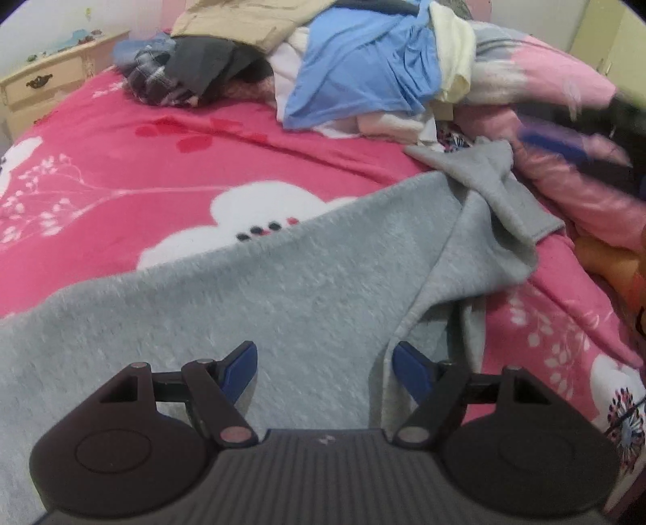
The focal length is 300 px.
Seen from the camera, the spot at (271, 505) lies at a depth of 39 mm.
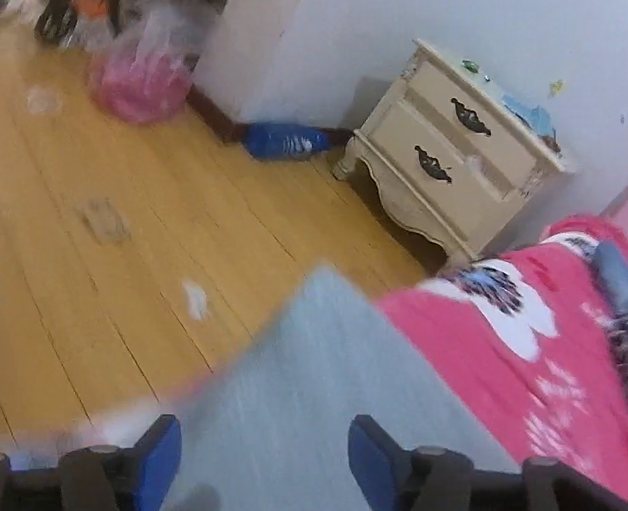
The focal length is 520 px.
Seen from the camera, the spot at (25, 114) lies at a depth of 1122 mm.
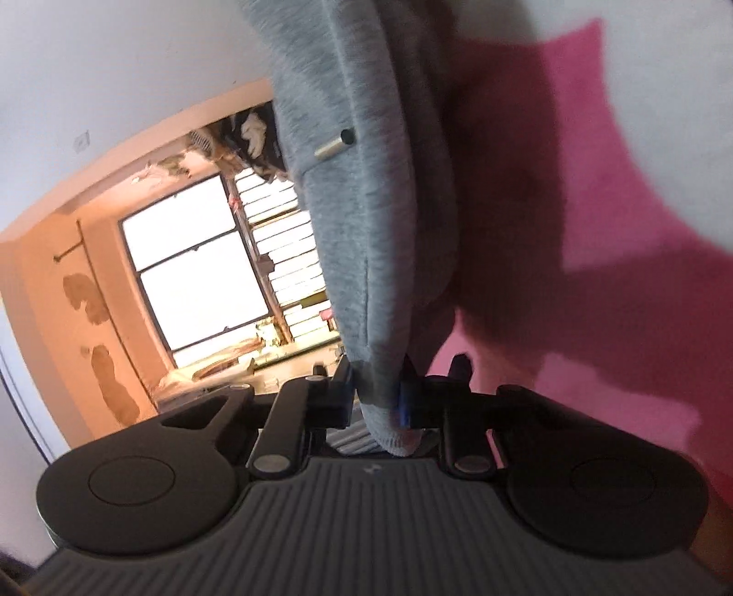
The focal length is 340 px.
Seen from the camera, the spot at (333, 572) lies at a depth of 39 mm.
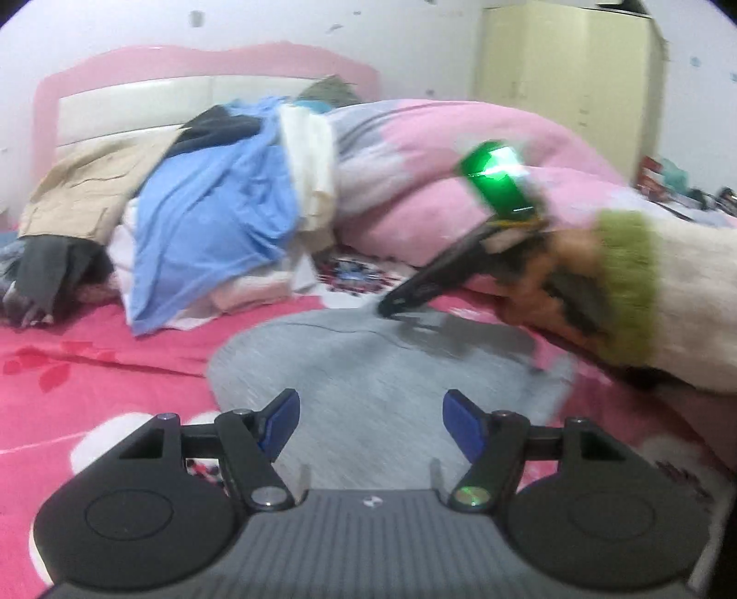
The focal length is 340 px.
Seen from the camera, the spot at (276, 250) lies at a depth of 402 mm.
